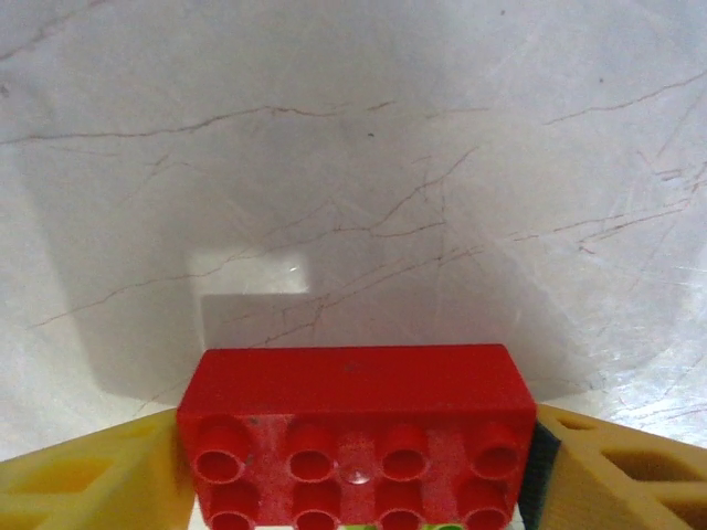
[request] The spot at pixel (x=66, y=393) vs the spot at pixel (x=288, y=454): is the first one nearer the camera?
[reply] no
[request] Who's closer to the camera, the spot at pixel (x=112, y=242) or the spot at pixel (x=605, y=475)? Reply in plain English.
[reply] The spot at pixel (x=605, y=475), it seems.
[request] How far away does the spot at pixel (x=278, y=98) sit from the point where this was shot? Reply in plain English.
[reply] 71 millimeters or so.
[request] How far away does the spot at pixel (x=285, y=372) sit from the point where this was shot? Reply in plain English.
[reply] About 85 millimeters from the camera.
